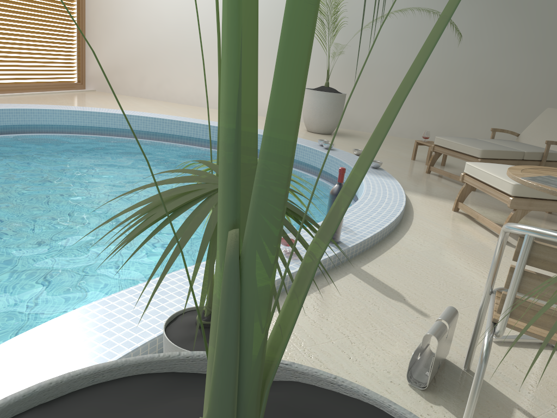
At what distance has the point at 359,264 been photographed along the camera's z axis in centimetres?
272

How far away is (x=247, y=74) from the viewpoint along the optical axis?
0.34m

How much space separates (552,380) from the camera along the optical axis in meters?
1.86

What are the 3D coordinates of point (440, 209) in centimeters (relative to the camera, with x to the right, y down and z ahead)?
(137, 1, 406)

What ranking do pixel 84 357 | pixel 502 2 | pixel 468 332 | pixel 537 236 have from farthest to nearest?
pixel 502 2 → pixel 468 332 → pixel 84 357 → pixel 537 236

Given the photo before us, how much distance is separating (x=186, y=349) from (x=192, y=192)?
0.53 metres

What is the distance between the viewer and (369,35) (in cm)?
796

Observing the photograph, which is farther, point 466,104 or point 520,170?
point 466,104

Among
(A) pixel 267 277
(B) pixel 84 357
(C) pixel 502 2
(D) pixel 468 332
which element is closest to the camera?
(A) pixel 267 277

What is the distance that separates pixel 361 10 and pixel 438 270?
6.26 meters

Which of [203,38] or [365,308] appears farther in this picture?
[203,38]

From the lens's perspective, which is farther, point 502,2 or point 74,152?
point 502,2

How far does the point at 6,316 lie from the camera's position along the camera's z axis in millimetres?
2280

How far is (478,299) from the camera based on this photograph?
97.7 inches

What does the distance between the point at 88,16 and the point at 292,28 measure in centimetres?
1017

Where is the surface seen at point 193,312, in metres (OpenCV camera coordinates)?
(-0.25, 0.30, 1.42)

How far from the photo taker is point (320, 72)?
8306mm

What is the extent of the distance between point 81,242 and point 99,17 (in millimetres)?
7252

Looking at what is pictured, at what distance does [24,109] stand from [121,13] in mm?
3752

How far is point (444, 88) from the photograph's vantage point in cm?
790

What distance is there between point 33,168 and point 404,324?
399 centimetres

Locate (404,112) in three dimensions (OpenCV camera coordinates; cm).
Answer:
(213, -162, 815)

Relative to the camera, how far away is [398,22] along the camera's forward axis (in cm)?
780
